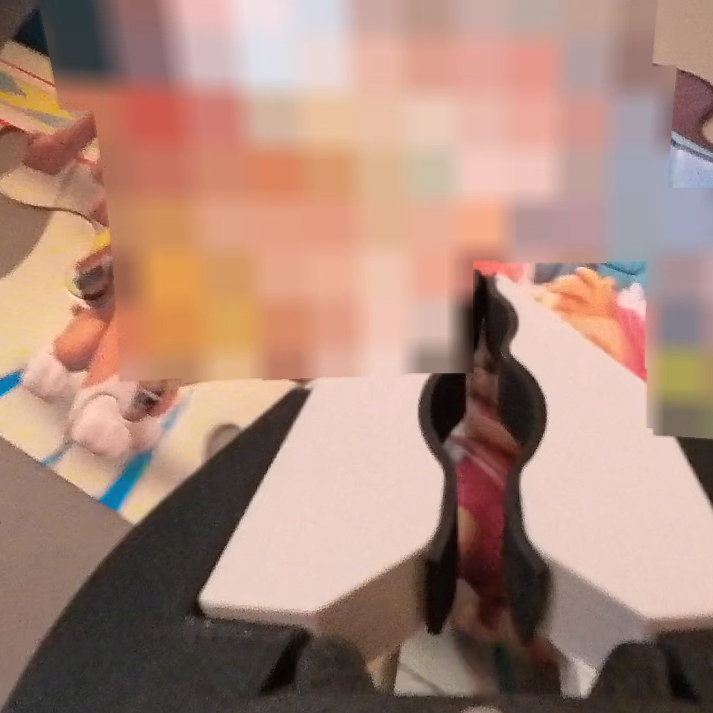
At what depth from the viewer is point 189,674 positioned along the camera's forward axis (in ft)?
0.212

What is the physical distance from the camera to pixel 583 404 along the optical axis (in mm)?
87

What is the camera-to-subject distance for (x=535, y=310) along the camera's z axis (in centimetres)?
11.0

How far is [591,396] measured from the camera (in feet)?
0.288

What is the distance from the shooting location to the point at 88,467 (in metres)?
0.178

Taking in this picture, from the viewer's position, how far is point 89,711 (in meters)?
0.064

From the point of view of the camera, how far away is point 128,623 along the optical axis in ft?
0.232
